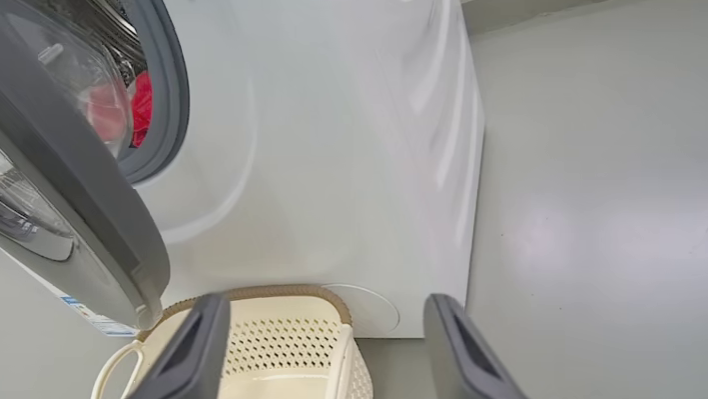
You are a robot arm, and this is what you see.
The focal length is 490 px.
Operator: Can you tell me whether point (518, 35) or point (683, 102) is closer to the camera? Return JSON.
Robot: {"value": "point (683, 102)"}
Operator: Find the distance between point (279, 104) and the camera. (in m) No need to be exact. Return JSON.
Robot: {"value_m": 0.39}
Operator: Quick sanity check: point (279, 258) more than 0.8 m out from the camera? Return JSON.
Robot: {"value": false}
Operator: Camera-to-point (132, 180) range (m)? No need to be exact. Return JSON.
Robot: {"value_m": 0.51}
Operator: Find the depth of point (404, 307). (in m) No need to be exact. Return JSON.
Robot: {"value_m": 0.54}
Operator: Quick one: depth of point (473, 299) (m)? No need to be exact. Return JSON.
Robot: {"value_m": 0.63}
